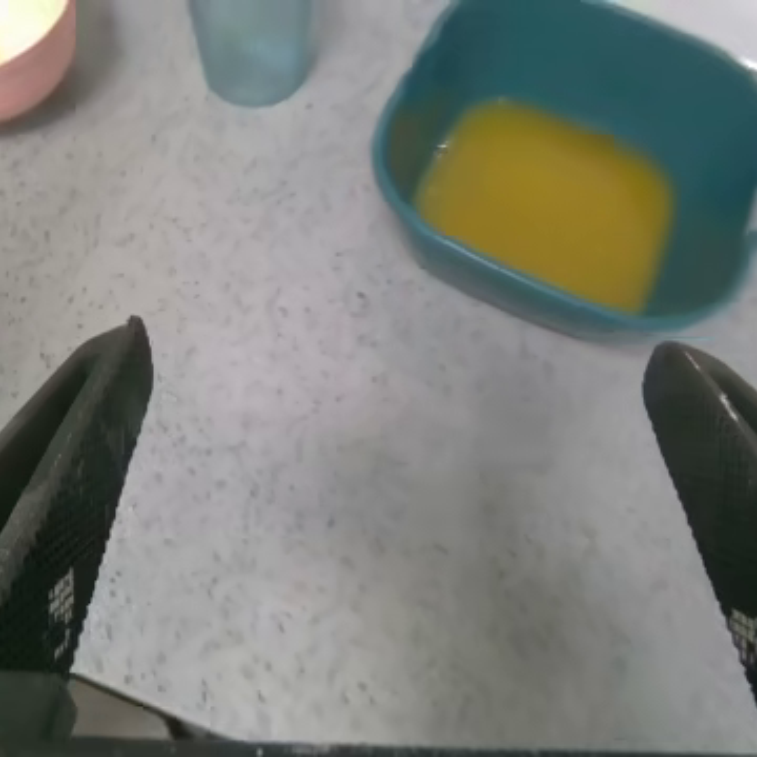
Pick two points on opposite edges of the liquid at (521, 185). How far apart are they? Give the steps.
Physical size ≈ 15.7 cm
Opposite edges: (442, 150), (663, 247)
Size in the image = √((663 − 442)² + (247 − 150)²) = 241 px
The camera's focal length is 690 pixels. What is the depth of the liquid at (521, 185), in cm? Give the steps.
Depth = focal length × physical size ÷ size in the image = 690 × 15.7 ÷ 241 = 45.0 cm
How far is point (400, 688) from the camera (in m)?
0.34
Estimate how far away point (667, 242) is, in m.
0.43
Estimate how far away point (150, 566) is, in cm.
35.1
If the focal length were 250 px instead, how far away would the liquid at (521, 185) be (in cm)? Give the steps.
Depth = focal length × physical size ÷ size in the image = 250 × 15.7 ÷ 241 = 16.3 cm
